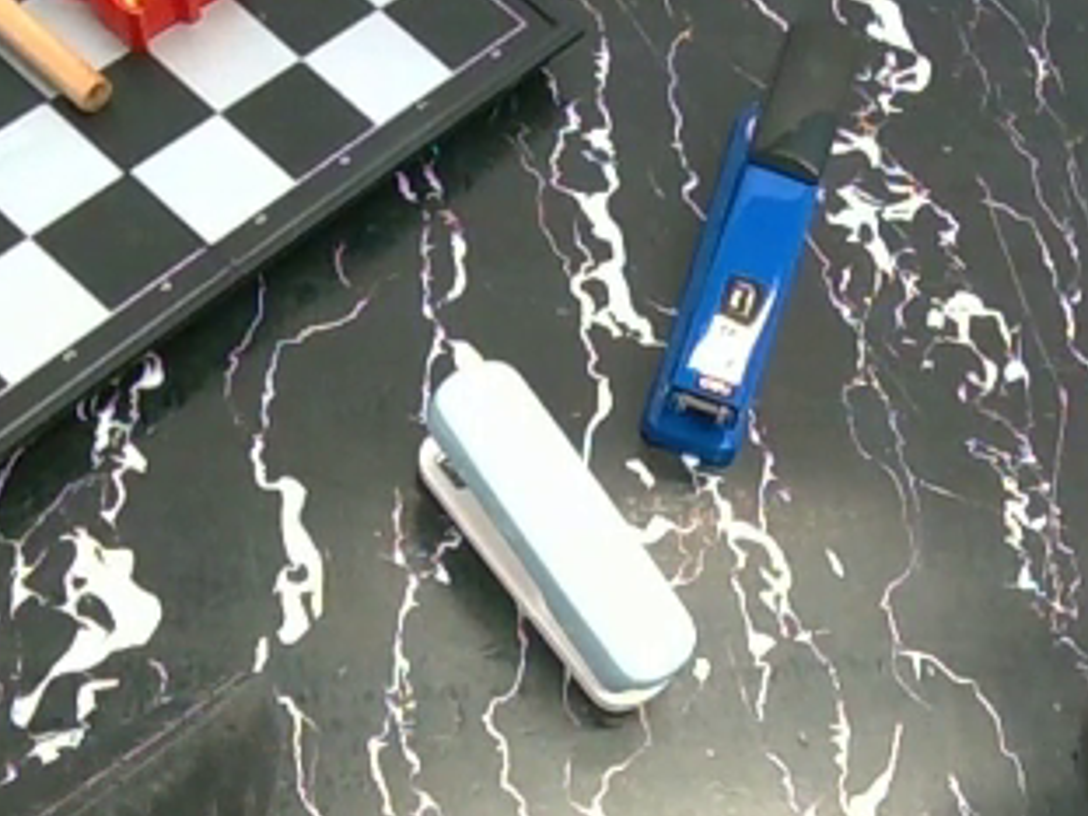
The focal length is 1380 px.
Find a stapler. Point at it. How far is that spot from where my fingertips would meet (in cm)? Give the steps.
Where the fingertips would meet: at (677, 715), depth ≈ 14.9 cm
Stapler: at (785, 131), depth ≈ 43.6 cm
Forward = object depth - fingertip depth = 43.6 - 14.9 = 28.7 cm
Right of the fingertips ≈ 3.1 cm
Down from the fingertips ≈ -15.0 cm
Distance = √(forward² + right² + down²) = √(28.7² + 3.1² + (-15.0)²) = 32.5 cm
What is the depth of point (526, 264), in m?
0.47
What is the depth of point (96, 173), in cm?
41.9
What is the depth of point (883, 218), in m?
0.51
